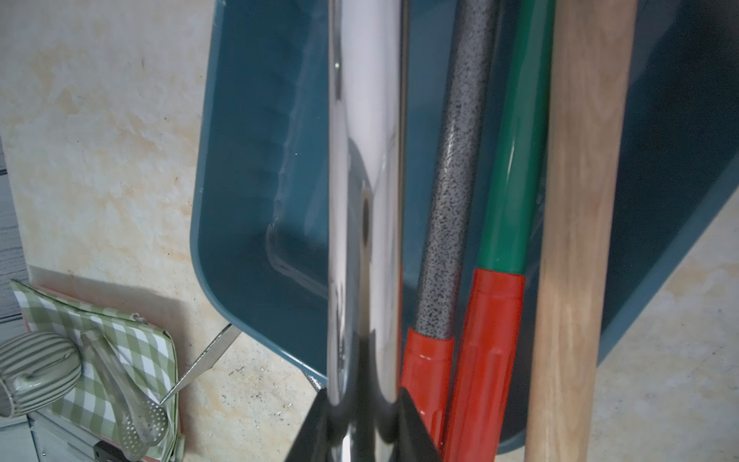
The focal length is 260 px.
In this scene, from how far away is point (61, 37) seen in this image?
0.962ft

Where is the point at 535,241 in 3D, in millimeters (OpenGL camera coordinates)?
(95, 2, -143)

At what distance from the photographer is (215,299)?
0.179m

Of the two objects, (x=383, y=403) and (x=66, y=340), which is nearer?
(x=383, y=403)

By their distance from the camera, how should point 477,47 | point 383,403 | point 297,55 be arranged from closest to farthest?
point 383,403
point 477,47
point 297,55

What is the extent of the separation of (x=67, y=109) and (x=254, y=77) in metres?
0.334

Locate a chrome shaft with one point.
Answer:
(363, 159)

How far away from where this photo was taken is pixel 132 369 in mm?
351

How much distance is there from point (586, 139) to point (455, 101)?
57 mm

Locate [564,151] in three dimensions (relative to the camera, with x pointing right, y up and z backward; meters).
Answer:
(0.086, 0.037, -0.111)

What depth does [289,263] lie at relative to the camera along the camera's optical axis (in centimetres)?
23.4

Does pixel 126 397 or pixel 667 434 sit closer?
pixel 667 434

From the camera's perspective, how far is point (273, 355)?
0.287m

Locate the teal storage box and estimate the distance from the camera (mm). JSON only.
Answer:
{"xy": [248, 159], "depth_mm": 179}

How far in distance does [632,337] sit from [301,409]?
0.301 metres

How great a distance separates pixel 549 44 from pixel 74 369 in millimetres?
591

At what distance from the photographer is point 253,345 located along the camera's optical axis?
29.4cm

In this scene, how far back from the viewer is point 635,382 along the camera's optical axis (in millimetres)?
182

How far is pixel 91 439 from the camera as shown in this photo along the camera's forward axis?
1.308ft
